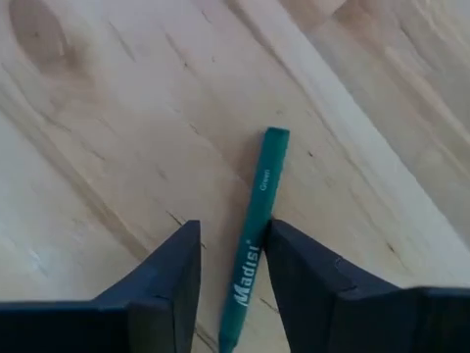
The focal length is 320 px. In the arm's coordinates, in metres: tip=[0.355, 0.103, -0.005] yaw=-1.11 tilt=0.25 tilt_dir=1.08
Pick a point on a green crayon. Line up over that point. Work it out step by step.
Green crayon: at (256, 226)
Spot straight below the gripper: (232, 231)
Error right in the picture ≈ 0.008 m
Error up in the picture ≈ 0.005 m
Picture right, in the arm's axes = (cos(yaw), sin(yaw)) = (cos(-1.11), sin(-1.11)) = (0.445, -0.896)
Picture up, in the arm's axes = (-sin(yaw), cos(yaw)) = (0.896, 0.445)
Move = error right × picture right + error up × picture up = 0.008 × (0.445, -0.896) + 0.005 × (0.896, 0.445) = (0.008, -0.005) m
Target = tip + move = (0.355, 0.103) + (0.008, -0.005) = (0.363, 0.098) m
Length of the move = √(0.008² + (-0.005)²) = 0.009 m
Lined up before the move (within 0.02 m)? 0.009 < 0.02, so yes
